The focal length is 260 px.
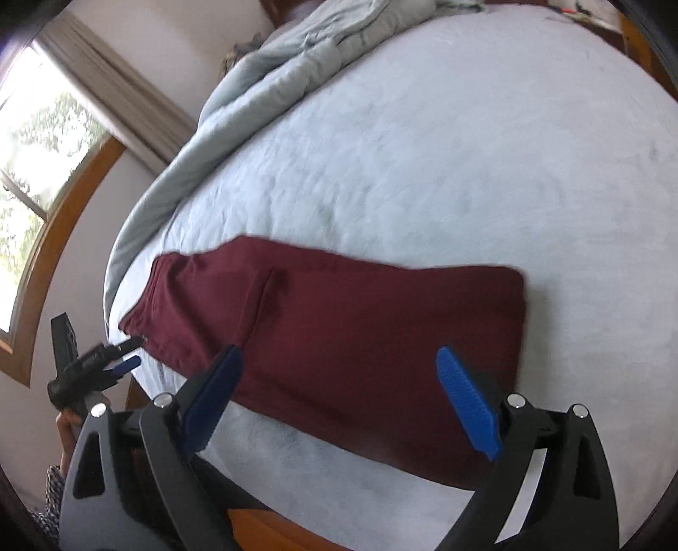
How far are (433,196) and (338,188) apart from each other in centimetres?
14.4

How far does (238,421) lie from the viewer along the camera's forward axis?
0.249 meters

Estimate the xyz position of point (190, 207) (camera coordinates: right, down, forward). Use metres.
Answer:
(-0.409, -0.195, 0.612)

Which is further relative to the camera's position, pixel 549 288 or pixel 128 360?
pixel 128 360

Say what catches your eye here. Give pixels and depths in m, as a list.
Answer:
- white bed [466,148]: 0.281 m
- grey quilt [296,71]: 0.579 m

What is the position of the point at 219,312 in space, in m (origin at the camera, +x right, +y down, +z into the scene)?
(-0.157, 0.045, 0.317)

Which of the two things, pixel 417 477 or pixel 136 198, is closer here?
pixel 417 477

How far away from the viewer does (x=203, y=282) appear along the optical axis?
366mm

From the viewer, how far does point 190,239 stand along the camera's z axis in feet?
1.696

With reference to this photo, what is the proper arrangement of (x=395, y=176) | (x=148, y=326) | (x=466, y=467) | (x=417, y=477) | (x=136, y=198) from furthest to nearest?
(x=136, y=198)
(x=148, y=326)
(x=395, y=176)
(x=417, y=477)
(x=466, y=467)

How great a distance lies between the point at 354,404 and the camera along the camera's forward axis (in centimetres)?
18.3

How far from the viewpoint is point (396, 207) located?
0.292m

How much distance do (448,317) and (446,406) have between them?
66 millimetres

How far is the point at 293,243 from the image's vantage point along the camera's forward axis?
34.6 centimetres

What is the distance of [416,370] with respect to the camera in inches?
6.86

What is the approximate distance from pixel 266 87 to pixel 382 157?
1.712ft

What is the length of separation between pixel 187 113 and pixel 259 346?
4.787 feet

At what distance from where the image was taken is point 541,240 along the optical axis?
18.6 centimetres
